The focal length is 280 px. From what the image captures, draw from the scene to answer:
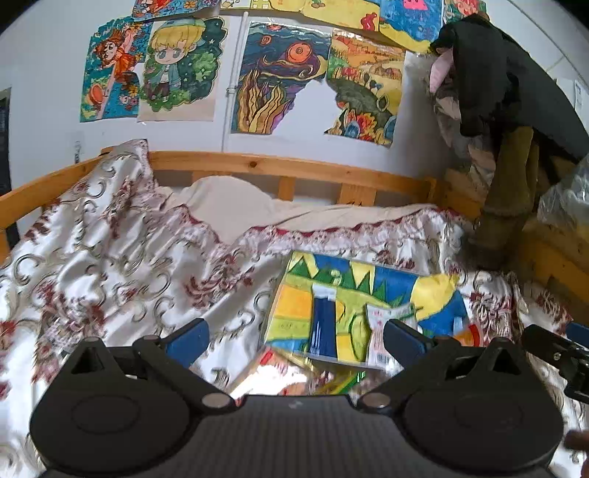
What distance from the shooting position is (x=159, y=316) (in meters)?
0.359

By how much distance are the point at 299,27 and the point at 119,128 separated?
0.657 meters

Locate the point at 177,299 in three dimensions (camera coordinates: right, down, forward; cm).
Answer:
(-19.0, 6.9, 40.3)

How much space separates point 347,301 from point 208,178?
1.632 ft

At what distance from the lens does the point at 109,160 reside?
1.696ft

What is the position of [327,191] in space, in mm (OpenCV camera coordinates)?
(95, -201, 832)

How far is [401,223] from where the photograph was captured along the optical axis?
2.443ft

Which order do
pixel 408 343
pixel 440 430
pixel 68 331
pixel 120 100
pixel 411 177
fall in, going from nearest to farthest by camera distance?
1. pixel 440 430
2. pixel 408 343
3. pixel 68 331
4. pixel 120 100
5. pixel 411 177

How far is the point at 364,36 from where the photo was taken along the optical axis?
0.652m

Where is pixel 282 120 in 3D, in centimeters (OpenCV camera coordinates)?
(-4.4, -41.7, 76.5)

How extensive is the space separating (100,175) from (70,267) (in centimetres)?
28.8

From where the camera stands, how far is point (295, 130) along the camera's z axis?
78.5 cm

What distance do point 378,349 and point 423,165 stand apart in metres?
0.759

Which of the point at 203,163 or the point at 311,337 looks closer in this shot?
the point at 311,337

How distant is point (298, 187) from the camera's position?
81.5cm

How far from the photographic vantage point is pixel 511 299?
0.444 meters

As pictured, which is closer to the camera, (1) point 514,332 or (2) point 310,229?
(1) point 514,332

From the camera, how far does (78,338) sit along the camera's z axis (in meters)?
0.246

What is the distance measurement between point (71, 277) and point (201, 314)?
215mm

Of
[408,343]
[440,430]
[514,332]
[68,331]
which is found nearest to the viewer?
[440,430]

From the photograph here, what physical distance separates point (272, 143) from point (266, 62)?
0.886ft

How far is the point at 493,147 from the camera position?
1.703 ft

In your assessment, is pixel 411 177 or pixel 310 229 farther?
pixel 411 177
